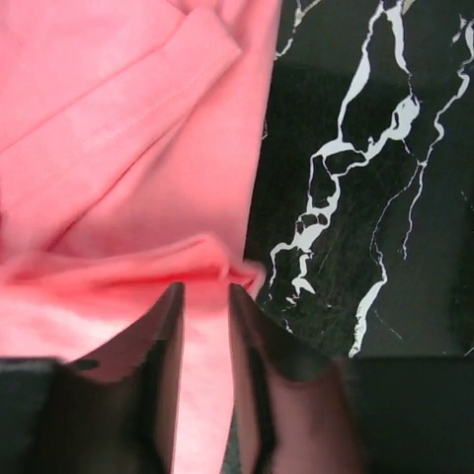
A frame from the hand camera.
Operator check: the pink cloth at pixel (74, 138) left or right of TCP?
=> left
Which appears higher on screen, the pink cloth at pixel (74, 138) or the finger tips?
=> the pink cloth at pixel (74, 138)
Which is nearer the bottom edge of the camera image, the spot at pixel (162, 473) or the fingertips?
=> the spot at pixel (162, 473)
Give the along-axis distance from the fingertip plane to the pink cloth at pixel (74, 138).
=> 3.0 inches
